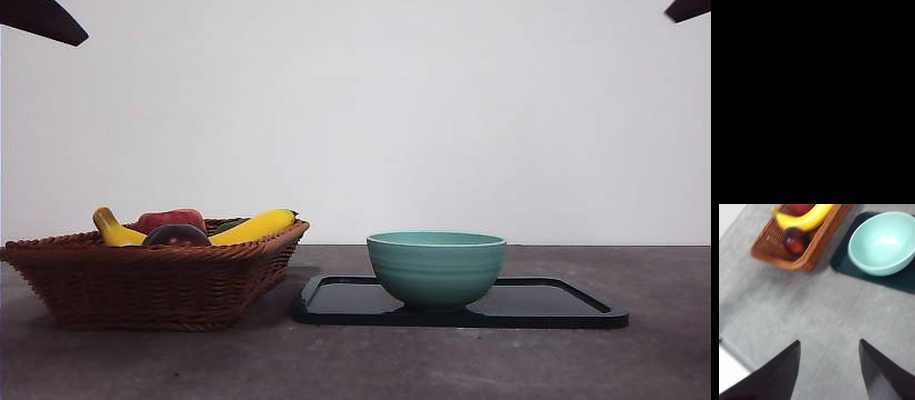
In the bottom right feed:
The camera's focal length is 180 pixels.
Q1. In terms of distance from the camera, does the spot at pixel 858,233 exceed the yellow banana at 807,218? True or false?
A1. false

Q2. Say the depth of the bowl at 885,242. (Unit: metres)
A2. 0.363 metres

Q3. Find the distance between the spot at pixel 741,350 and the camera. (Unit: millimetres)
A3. 432 millimetres

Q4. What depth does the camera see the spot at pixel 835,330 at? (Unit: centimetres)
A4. 34.3 centimetres

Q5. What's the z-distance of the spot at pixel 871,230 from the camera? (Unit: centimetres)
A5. 35.7 centimetres

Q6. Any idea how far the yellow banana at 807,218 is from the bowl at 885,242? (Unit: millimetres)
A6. 198 millimetres

